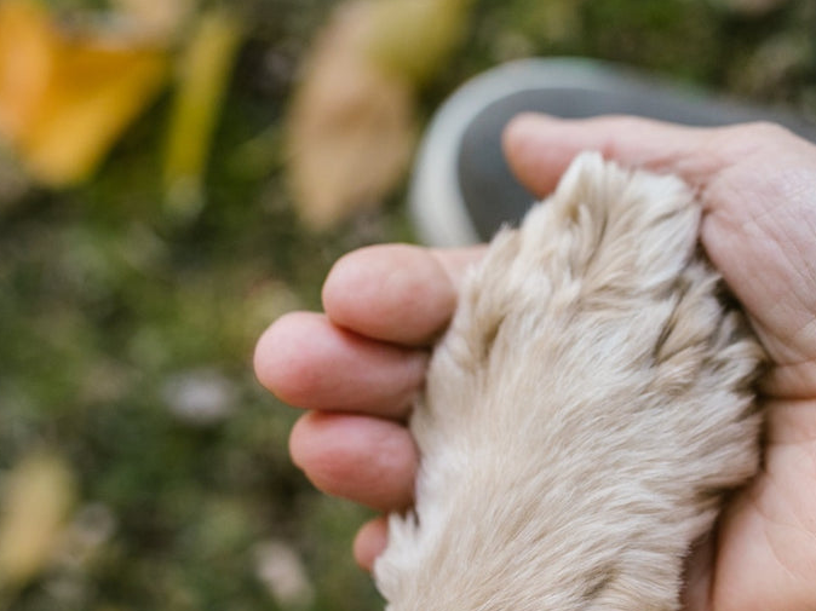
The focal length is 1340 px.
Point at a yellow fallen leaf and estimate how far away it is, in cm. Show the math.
Position in the image: (197, 108)
Edge pixels: (176, 212), (218, 12)
Size in pixels = sqrt((218 - 176)^2 + (212 - 12)^2) = 204 px
Physical size: about 6.5 cm
Depth = focal length * physical size / size in pixels = 1340 * 6.5 / 204 = 42.7 cm
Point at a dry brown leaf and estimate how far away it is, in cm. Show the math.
Position in the image: (346, 137)
Edge pixels: (326, 228), (362, 59)
Size in pixels = sqrt((362 - 326)^2 + (228 - 59)^2) = 173 px
Physical size: about 5.3 cm
Depth = focal length * physical size / size in pixels = 1340 * 5.3 / 173 = 41.1 cm
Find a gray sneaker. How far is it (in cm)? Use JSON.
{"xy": [557, 91], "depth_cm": 38.5}
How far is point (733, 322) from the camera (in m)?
0.286
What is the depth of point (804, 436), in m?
0.293
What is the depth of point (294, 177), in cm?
42.4
